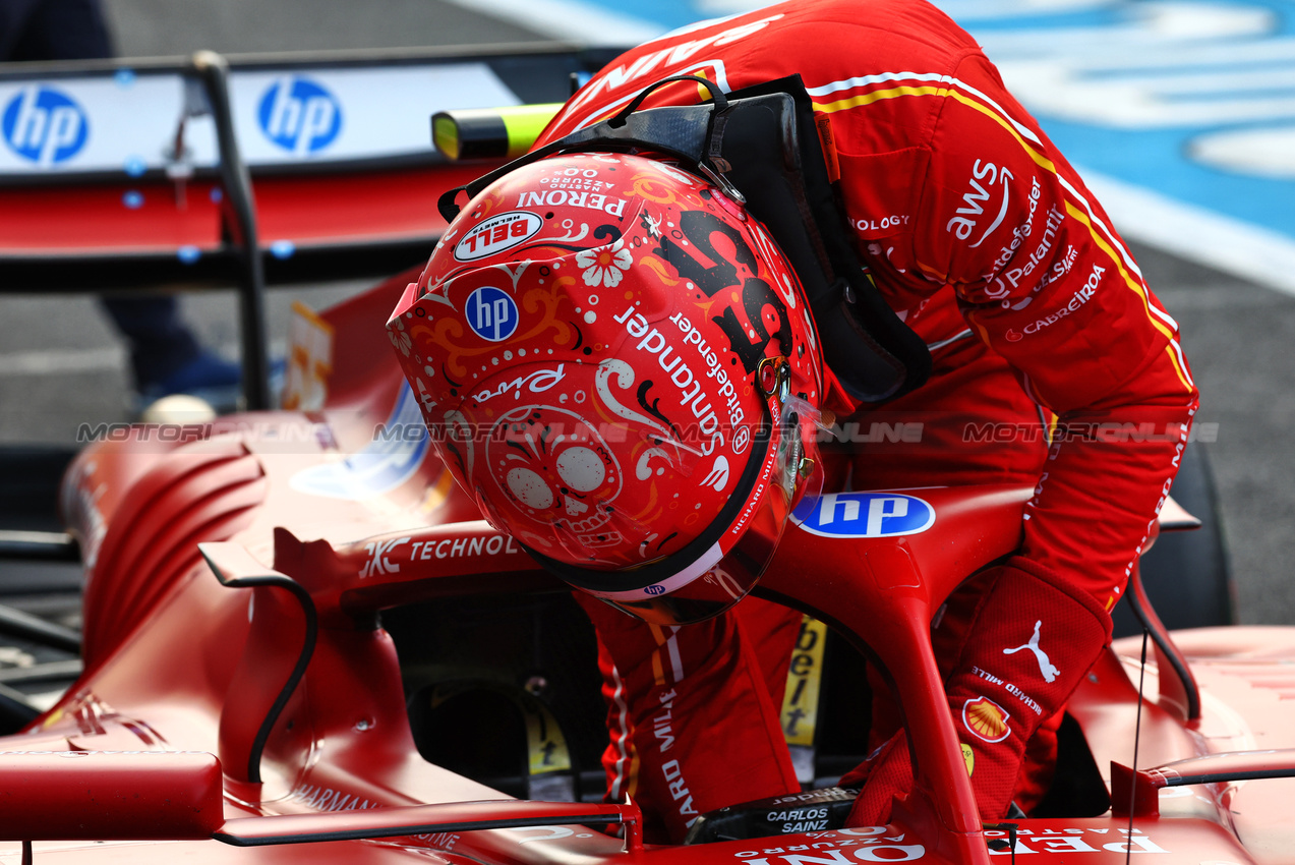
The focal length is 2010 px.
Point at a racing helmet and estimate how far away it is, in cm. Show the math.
Position in the image: (621, 379)
Edge pixels: (508, 172), (737, 599)
Apparent size = sqrt((737 - 508)^2 + (599 - 172)^2) = 485 px
True size ≈ 28.4 cm
Distance from the camera = focal length * true size / apparent size = 2010 * 28.4 / 485 = 117.7 cm
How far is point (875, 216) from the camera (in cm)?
127.5
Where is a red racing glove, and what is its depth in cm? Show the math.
Position in the image: (999, 687)
Edge pixels: (885, 823), (1079, 590)
Apparent size = sqrt((1079 - 885)^2 + (823 - 590)^2) = 303 px
True size ≈ 20.1 cm
Distance from the camera = focal length * true size / apparent size = 2010 * 20.1 / 303 = 133.3 cm
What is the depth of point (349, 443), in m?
1.821
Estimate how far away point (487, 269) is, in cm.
115.4
